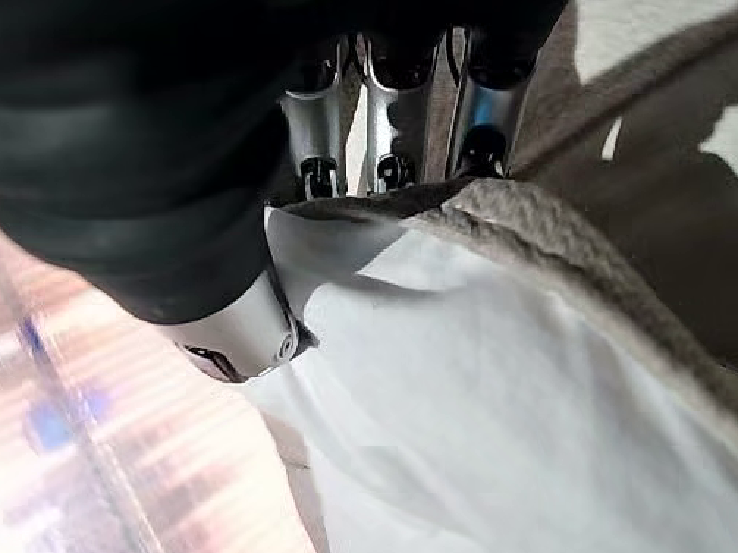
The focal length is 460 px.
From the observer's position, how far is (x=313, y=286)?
9.4cm

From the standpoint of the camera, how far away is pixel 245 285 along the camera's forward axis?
7.7 cm

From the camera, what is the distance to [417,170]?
0.15 m

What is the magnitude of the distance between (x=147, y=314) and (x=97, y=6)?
48 millimetres

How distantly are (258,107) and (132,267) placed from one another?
3.0cm

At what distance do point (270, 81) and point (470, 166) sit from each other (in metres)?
0.07

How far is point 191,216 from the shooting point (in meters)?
0.07

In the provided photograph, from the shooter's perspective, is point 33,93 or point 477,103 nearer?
point 33,93

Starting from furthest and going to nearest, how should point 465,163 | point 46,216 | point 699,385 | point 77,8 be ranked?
point 465,163 > point 699,385 > point 46,216 > point 77,8

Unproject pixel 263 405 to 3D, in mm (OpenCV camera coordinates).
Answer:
(-28, 35, 120)

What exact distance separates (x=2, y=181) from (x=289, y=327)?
5.5cm

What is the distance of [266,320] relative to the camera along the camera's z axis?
0.274ft

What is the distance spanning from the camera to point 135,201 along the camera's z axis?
5.9 centimetres

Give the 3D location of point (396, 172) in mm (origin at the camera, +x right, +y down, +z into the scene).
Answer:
(8, -31, 144)

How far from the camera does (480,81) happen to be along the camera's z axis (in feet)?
0.37

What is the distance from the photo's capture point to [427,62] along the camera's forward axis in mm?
124

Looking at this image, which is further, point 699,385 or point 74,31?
point 699,385

